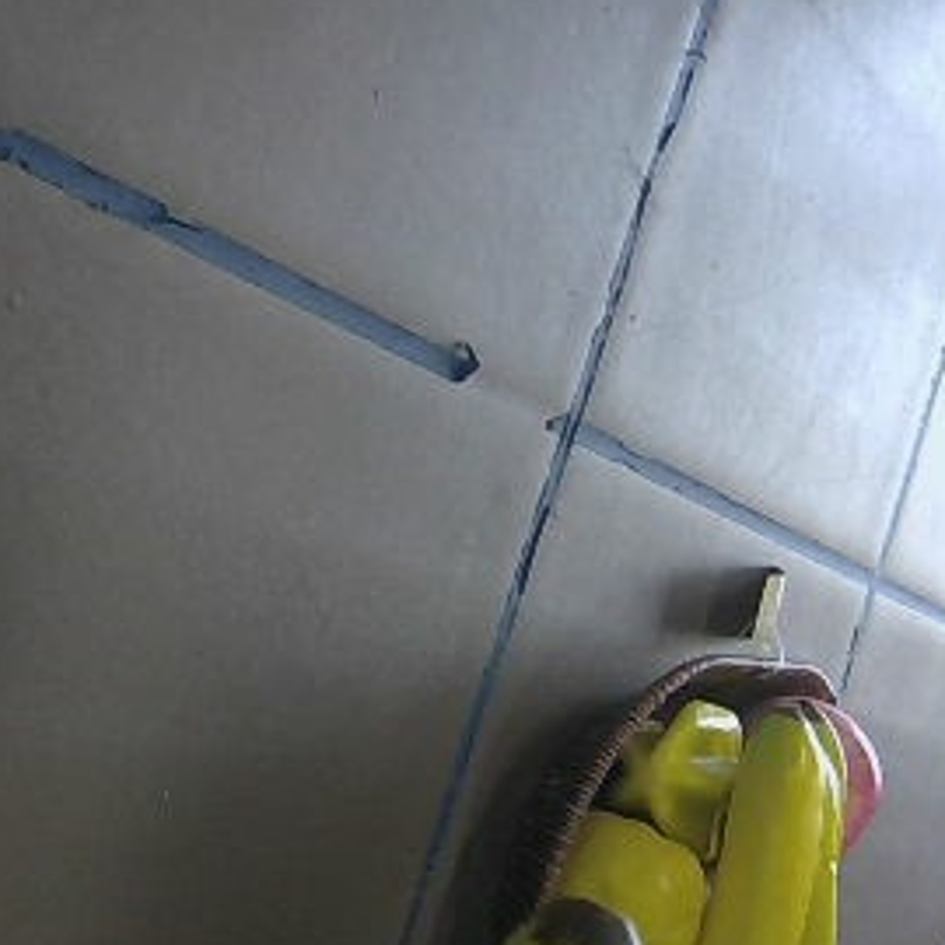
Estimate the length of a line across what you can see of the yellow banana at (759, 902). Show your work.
Real size ≈ 4.2 cm
Endpoints: (713, 886), (805, 918)
Apparent size = √((805 - 713)² + (918 - 886)²) = 97 px
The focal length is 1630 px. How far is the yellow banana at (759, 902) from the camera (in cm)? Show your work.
Distance = focal length · real size / apparent size = 1630 · 4.2 / 97 = 70.6 cm
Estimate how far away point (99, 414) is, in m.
0.50
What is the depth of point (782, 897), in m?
0.69
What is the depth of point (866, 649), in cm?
101.6
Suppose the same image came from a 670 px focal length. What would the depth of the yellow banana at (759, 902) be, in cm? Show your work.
Distance = focal length · real size / apparent size = 670 · 4.2 / 97 = 29.0 cm
